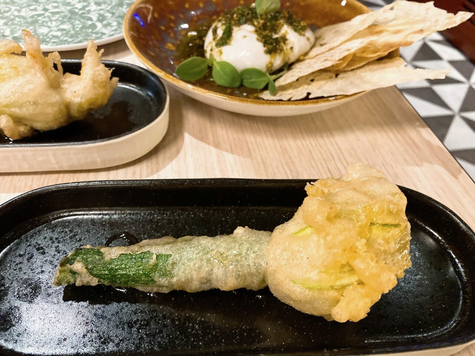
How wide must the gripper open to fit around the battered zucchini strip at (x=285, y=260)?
~6.3 cm.
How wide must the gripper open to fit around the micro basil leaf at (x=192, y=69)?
~1.7 cm.
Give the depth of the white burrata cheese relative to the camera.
~37.2 cm.
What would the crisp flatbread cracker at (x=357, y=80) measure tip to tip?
~13.4 cm.
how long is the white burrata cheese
~8.4 cm.
